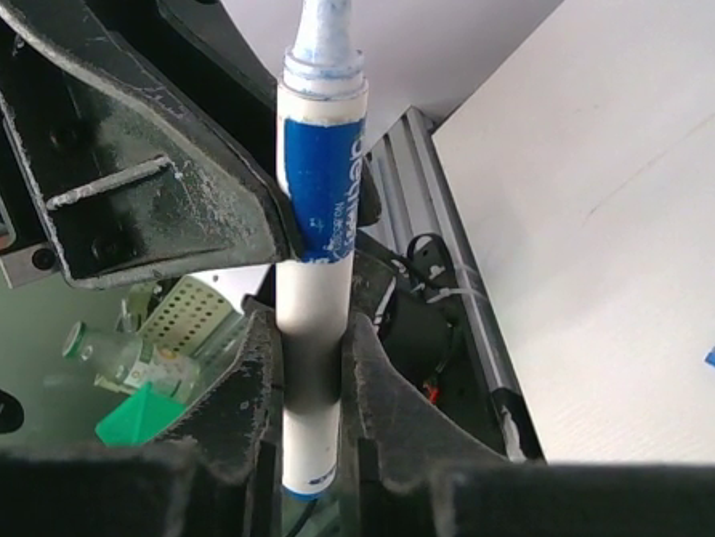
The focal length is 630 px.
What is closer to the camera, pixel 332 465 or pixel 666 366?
pixel 332 465

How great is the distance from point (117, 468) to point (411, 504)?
0.072 feet

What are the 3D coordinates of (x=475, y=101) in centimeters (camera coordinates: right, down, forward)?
(11.0, -15.7, 58.9)

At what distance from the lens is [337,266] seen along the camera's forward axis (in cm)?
11.5

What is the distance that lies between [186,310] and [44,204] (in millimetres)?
686

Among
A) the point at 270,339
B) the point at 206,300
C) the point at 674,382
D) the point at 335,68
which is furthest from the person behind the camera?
the point at 206,300

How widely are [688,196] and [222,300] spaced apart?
580 mm

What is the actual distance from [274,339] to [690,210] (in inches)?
12.53

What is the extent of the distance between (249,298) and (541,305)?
0.628ft

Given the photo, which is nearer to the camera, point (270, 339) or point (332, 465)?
point (270, 339)

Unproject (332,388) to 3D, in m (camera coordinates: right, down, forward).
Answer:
(-0.006, 0.026, 0.137)

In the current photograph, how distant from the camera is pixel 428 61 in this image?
64.9 cm

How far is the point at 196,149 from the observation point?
0.378 feet

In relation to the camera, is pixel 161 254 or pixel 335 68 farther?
pixel 161 254

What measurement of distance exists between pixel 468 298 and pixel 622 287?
0.120 meters

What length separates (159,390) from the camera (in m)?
0.769

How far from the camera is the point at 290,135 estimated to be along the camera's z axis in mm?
100

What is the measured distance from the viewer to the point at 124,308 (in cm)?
98.9

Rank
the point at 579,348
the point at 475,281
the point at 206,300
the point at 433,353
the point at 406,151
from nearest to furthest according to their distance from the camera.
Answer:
1. the point at 579,348
2. the point at 433,353
3. the point at 475,281
4. the point at 406,151
5. the point at 206,300

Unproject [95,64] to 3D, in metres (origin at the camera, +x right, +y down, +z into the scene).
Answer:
(-0.054, -0.042, 0.124)

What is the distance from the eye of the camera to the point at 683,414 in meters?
0.317

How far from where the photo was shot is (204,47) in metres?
0.140

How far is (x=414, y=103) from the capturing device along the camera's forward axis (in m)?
0.681
